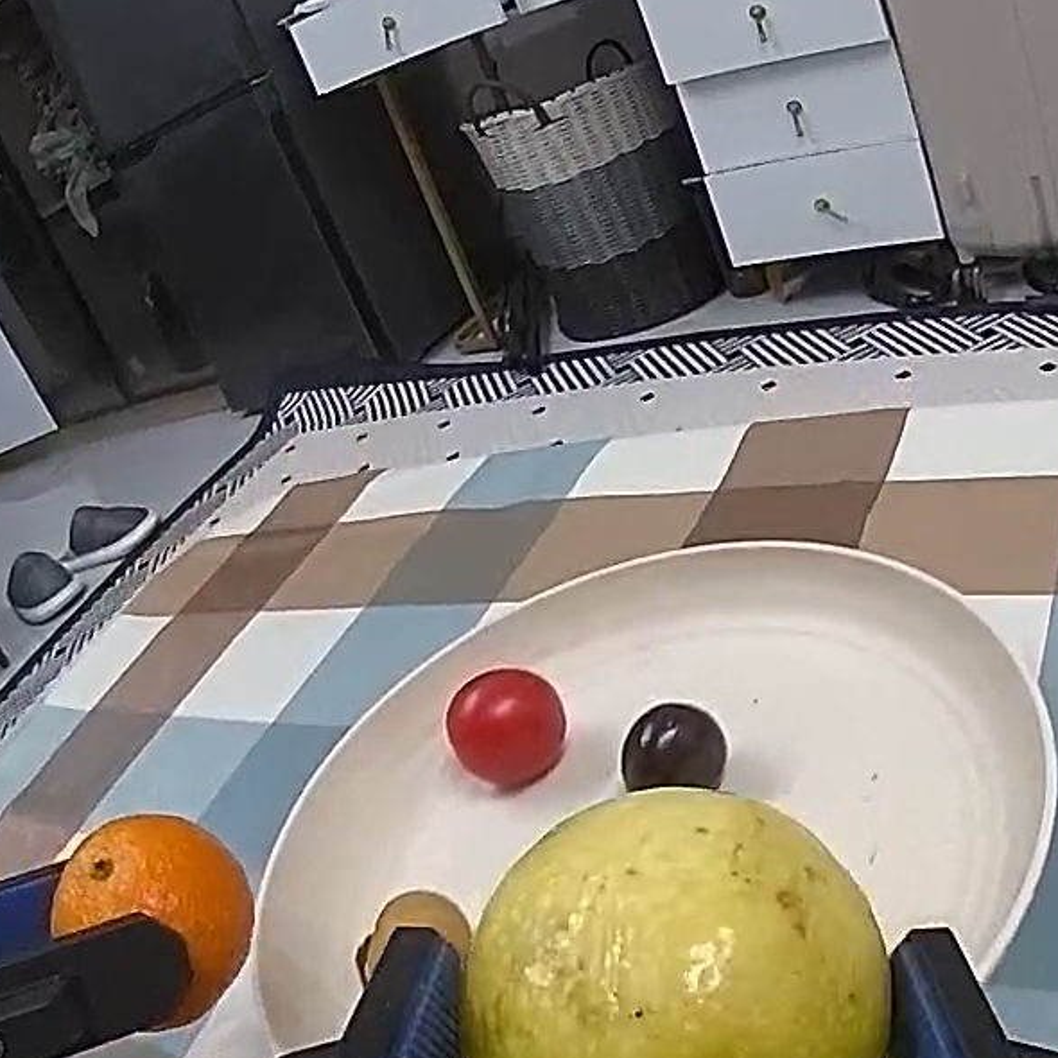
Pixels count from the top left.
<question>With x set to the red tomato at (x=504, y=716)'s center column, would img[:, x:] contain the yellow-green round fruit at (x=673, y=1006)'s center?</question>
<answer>Yes</answer>
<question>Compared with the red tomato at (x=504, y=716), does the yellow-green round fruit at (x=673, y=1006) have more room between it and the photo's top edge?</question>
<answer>Yes</answer>
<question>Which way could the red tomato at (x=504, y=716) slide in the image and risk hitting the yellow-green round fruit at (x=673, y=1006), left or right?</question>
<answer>Right</answer>
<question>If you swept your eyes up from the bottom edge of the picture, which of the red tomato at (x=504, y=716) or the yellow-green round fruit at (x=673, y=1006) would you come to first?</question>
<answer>The yellow-green round fruit</answer>
